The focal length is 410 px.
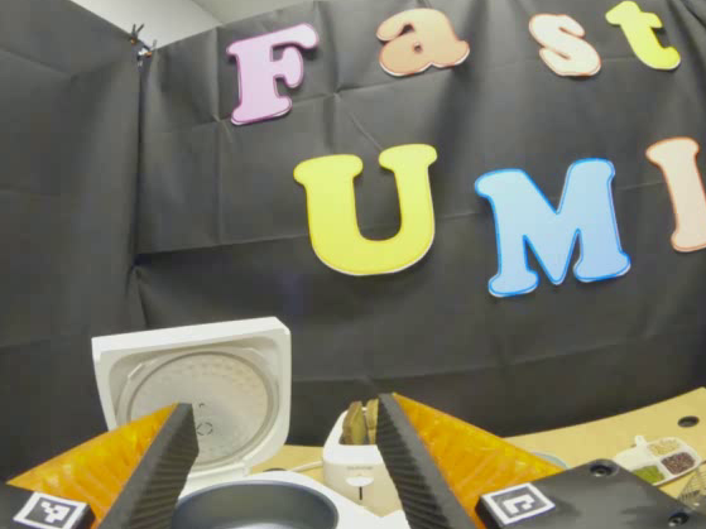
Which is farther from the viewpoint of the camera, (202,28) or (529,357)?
(202,28)

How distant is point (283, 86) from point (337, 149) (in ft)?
0.96

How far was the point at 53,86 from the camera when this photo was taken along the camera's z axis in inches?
30.06

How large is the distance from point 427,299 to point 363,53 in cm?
76.0

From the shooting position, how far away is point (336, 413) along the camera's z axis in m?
0.94

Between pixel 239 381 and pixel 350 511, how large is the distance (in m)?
0.25

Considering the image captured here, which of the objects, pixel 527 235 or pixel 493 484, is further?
pixel 527 235

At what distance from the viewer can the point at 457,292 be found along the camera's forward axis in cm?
89.3

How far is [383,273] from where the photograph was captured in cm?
92.8

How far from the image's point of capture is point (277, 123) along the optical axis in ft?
3.33

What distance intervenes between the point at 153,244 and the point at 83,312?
31.3 cm

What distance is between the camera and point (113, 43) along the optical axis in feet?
3.25

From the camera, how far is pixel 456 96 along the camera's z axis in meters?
0.91

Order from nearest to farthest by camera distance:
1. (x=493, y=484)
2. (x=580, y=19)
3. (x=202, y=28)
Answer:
1. (x=493, y=484)
2. (x=580, y=19)
3. (x=202, y=28)

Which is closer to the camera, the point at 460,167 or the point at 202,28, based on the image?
the point at 460,167

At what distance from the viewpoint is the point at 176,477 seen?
11.0 centimetres

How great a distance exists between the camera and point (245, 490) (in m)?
0.49

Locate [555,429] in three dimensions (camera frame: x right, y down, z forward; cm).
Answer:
(49.2, 44.1, 79.1)

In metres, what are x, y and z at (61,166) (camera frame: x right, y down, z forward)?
(-0.743, -0.280, 0.808)

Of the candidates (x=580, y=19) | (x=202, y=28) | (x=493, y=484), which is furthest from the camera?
(x=202, y=28)

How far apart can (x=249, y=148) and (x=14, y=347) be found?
0.84 meters

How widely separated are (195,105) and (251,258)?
592 millimetres

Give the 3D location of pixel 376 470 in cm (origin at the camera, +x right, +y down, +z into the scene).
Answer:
(5.3, 36.1, 55.1)
